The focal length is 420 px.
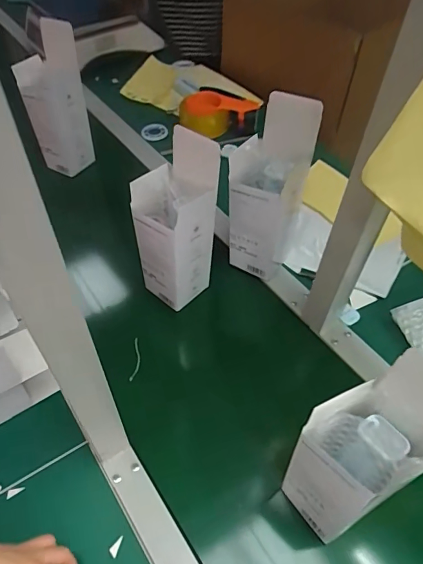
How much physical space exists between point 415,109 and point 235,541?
4.345ft

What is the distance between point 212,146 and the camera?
489mm

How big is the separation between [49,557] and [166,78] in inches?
40.90

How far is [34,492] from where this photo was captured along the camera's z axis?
455 mm

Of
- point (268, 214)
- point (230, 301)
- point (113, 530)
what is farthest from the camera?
point (230, 301)

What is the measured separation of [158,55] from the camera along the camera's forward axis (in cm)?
117.3

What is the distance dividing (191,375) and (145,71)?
75.1cm

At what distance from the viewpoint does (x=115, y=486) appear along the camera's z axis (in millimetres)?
462

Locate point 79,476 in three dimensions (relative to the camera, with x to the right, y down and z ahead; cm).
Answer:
(-15.7, 23.2, 46.9)

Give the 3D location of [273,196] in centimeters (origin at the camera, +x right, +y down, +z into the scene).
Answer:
(7.8, -10.9, 56.8)

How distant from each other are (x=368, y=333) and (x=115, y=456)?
0.389 metres

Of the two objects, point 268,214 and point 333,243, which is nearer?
point 333,243

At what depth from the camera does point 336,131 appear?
961 millimetres

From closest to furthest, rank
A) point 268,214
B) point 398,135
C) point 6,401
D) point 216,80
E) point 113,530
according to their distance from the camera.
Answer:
point 398,135
point 113,530
point 6,401
point 268,214
point 216,80

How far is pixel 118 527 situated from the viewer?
43.6cm

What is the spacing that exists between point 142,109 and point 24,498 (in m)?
0.884

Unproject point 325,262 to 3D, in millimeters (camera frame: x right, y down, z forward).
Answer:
(135, -22, 526)

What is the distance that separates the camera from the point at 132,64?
1.120 metres

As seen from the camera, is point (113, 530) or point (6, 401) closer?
point (113, 530)

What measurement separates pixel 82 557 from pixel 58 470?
101mm

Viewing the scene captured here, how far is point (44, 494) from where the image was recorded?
45.4 centimetres

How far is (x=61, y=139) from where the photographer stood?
808mm
